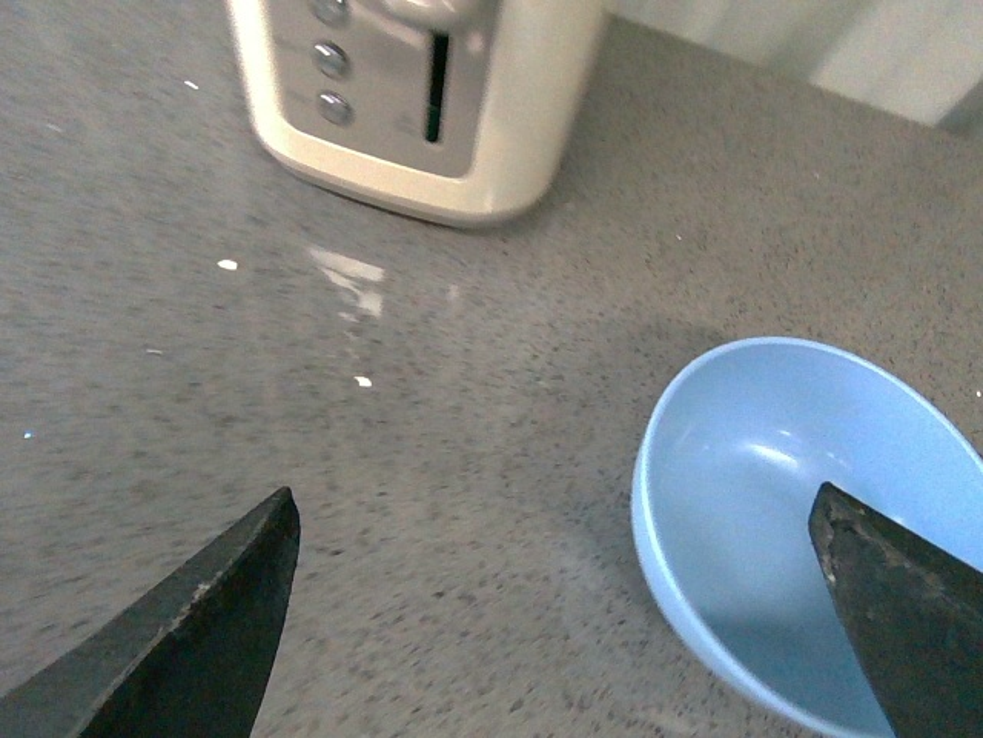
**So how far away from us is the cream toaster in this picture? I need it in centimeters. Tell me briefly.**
The cream toaster sits about 23.1 cm away.

